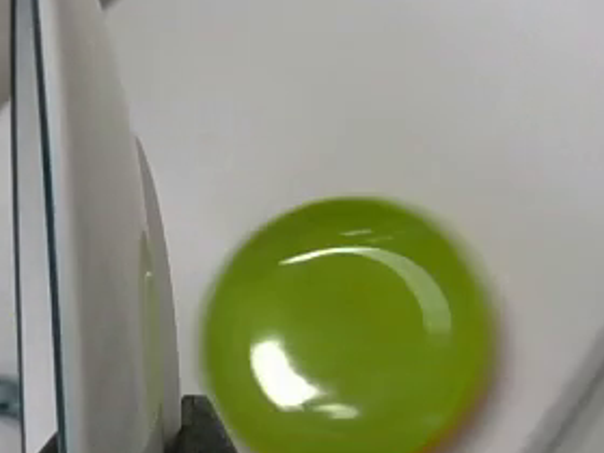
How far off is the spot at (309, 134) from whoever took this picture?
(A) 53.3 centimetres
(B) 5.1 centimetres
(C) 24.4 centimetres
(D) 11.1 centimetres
(A)
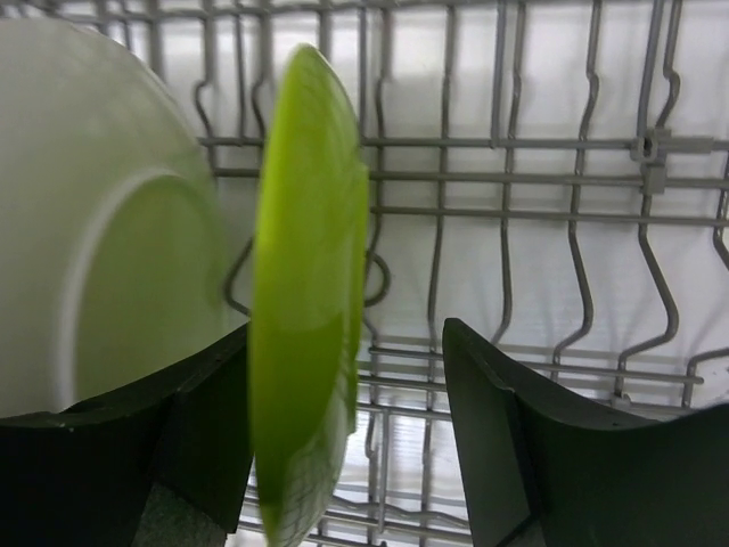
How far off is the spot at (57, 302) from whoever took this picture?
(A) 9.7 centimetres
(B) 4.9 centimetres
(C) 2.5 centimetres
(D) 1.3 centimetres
(A)
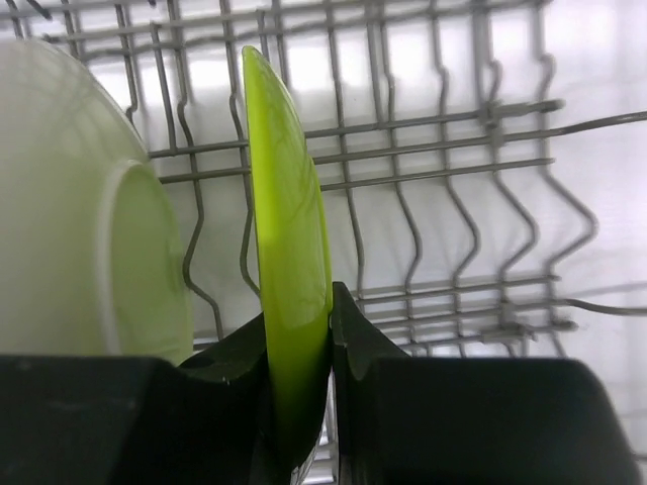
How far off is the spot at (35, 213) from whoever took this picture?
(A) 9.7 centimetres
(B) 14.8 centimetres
(A)
